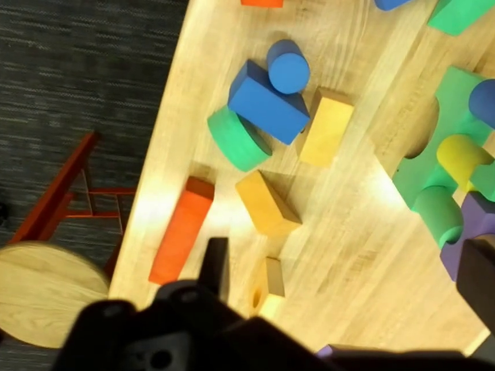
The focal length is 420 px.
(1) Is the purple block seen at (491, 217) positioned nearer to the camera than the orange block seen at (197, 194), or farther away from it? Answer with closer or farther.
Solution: closer
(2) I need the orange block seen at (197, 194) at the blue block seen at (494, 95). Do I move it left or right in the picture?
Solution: right
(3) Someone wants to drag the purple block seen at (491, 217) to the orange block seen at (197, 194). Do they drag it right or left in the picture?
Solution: left
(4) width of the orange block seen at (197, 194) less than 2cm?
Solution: no
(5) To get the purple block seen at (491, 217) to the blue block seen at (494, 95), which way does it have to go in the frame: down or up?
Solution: up
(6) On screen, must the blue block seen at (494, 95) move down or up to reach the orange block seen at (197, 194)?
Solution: down
